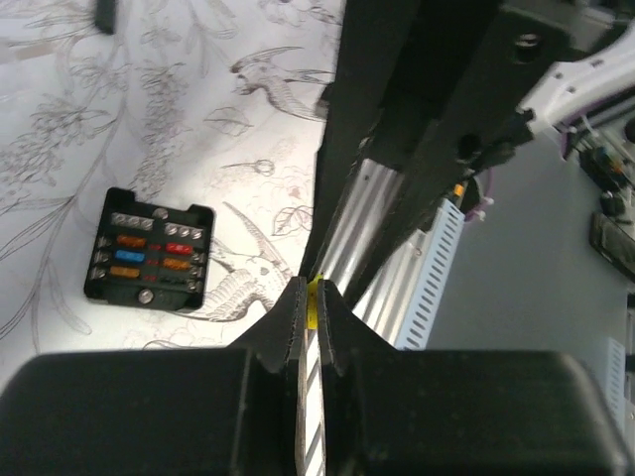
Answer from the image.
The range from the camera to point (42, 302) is 28.6 cm.
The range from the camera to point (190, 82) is 39.2 cm.
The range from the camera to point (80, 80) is 34.1 cm.
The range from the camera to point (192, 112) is 38.5 cm.
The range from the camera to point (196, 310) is 33.7 cm.
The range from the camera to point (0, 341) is 26.9 cm.
